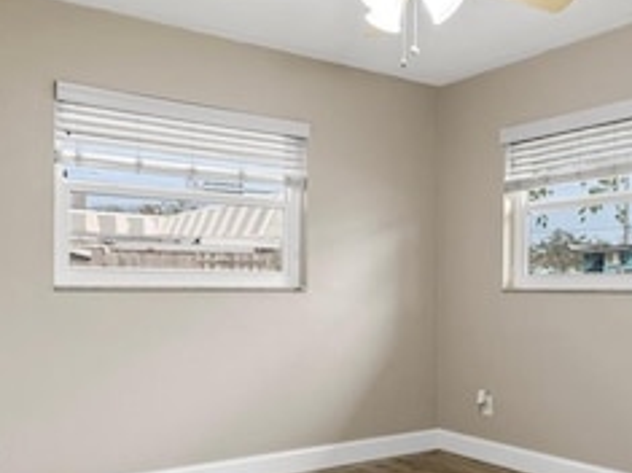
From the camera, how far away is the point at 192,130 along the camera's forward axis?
4.22 meters

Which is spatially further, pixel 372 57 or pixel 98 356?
pixel 372 57

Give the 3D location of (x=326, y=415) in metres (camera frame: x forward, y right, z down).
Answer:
(4.50, 0.09, 1.08)

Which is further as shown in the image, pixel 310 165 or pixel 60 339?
pixel 310 165

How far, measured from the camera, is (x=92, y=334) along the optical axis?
12.6 feet

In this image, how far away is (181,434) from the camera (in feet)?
13.2

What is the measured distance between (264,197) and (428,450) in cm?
196

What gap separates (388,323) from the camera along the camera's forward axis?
15.7 feet

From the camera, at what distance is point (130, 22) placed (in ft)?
13.3

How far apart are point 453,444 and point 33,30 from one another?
331 centimetres

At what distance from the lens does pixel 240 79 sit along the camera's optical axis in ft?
14.3

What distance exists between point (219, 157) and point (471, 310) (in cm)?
181

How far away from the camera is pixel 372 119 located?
480cm

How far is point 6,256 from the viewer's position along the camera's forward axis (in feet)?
12.1

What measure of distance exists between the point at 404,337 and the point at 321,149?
4.31 ft

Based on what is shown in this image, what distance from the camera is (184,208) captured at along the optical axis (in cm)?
422

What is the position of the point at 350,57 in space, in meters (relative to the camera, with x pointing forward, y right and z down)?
(4.55, 0.24, -1.03)

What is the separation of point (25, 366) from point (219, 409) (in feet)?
3.24

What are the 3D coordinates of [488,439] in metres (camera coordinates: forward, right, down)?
(4.52, 1.08, 1.27)

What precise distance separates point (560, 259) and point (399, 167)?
1233 mm
